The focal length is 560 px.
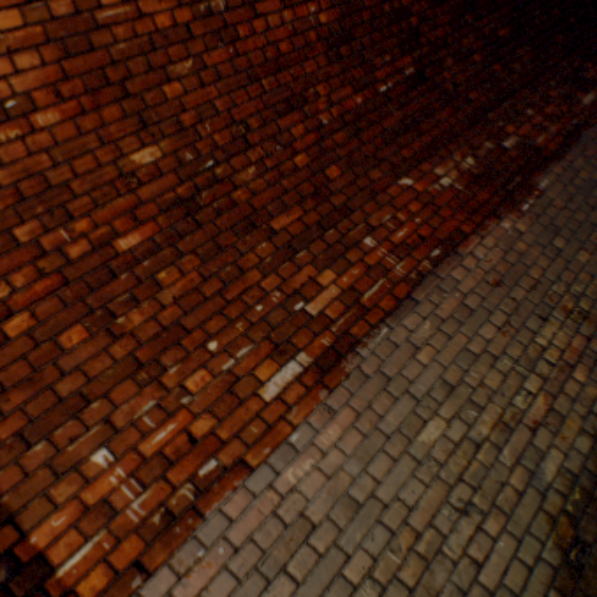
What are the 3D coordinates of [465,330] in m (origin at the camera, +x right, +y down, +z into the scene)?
(1.00, 0.20, 3.46)

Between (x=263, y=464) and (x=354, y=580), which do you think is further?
(x=263, y=464)

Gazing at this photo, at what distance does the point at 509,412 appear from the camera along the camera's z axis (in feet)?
10.2

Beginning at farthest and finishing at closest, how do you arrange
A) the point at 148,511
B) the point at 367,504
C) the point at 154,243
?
the point at 154,243 > the point at 367,504 > the point at 148,511

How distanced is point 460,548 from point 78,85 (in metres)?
3.01

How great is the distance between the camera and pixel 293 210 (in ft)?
12.1

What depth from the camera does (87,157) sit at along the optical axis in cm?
301

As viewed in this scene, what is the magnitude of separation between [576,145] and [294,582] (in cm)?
475

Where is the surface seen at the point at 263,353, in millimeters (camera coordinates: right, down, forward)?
(-191, 294, 2965)

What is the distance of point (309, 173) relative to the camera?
3923 mm

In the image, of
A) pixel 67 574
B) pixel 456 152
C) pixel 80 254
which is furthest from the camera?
pixel 456 152

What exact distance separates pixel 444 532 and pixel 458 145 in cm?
331

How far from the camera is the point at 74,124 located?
9.83 feet

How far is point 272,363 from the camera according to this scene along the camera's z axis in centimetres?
294

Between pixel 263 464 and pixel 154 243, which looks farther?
pixel 154 243

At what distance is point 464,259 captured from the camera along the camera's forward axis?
391 cm

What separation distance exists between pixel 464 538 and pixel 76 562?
1685 mm

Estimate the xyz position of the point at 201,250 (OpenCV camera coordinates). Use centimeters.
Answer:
(-56, -27, 322)

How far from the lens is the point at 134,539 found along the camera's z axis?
7.19 feet

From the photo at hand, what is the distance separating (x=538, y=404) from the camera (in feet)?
10.5

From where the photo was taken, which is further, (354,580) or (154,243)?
(154,243)

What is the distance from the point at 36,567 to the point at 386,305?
2298mm

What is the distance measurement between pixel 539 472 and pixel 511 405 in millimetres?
393
